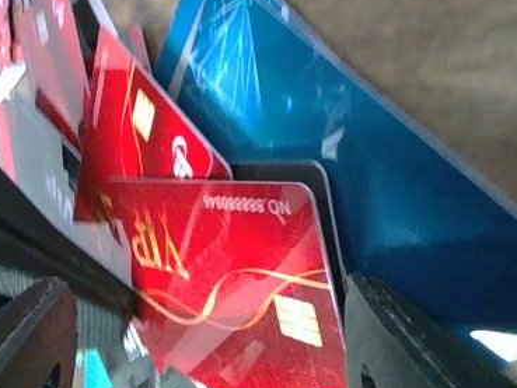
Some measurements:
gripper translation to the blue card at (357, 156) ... 2.5 cm to the right / 2.5 cm up / 1.0 cm forward
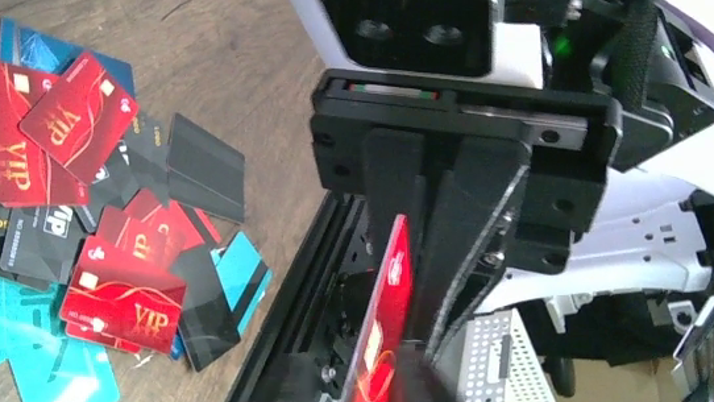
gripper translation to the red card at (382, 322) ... 0.6 cm to the right / 0.1 cm up / 1.6 cm forward
